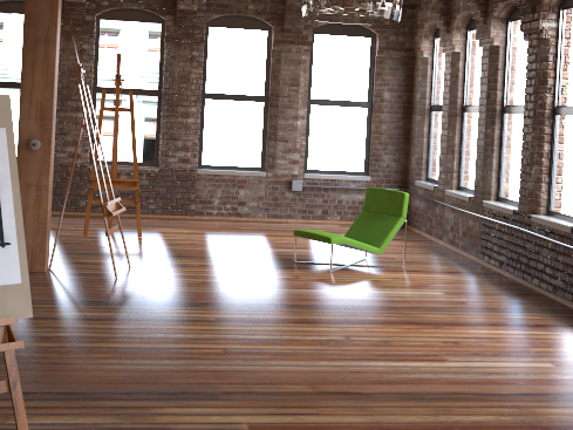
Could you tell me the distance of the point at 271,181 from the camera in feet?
47.6

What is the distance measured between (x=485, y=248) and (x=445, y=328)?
3.62m

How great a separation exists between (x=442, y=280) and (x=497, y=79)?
2.55 m

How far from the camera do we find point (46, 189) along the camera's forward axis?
30.8 ft

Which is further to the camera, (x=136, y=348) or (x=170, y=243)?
(x=170, y=243)

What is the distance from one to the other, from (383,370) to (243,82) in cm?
864

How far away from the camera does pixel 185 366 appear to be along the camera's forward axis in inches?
250

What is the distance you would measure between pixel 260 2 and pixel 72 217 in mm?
3850

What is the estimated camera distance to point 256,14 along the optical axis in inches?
559

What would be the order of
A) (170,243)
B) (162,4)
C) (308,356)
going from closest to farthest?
1. (308,356)
2. (170,243)
3. (162,4)

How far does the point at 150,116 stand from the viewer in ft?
47.1

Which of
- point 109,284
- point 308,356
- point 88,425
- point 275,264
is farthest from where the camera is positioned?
point 275,264

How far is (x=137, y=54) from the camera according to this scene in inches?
562

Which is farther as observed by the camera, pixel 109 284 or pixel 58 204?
pixel 58 204

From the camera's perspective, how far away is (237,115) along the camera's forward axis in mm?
14519

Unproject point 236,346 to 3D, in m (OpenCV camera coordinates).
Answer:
(-0.33, 0.85, 6.92)

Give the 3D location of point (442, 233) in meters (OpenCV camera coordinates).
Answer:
(1.95, 0.23, 12.92)

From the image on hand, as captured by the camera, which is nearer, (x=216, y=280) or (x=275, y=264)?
(x=216, y=280)

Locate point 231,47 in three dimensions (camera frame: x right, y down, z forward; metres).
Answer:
(-0.77, -2.34, 14.43)

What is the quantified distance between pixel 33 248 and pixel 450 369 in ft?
14.5

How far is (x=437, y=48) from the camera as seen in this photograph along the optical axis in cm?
1403

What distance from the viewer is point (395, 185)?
1476 centimetres

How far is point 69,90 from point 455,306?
286 inches
